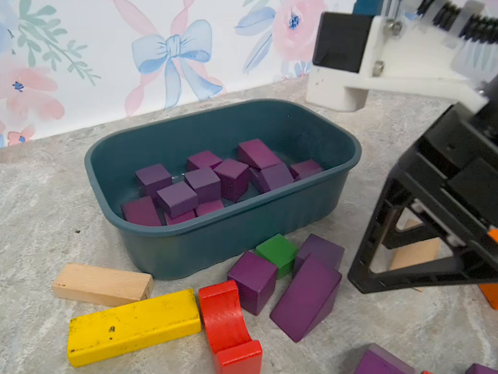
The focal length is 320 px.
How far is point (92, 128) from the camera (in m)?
0.479
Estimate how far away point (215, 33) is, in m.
0.548
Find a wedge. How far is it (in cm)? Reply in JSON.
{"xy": [306, 295], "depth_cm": 23.4}
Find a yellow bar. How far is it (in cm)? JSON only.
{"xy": [134, 326], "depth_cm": 22.4}
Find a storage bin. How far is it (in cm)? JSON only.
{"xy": [215, 243], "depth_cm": 25.7}
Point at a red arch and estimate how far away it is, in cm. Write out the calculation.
Location: (229, 329)
Edges: (207, 339), (246, 328)
Size in the image = √((246 - 207)² + (339 - 328)²) = 41 px
Actual size ≈ 2.8 cm
Depth = focal length · actual size / size in the image = 320 · 2.8 / 41 = 21.9 cm
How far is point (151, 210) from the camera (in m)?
0.306
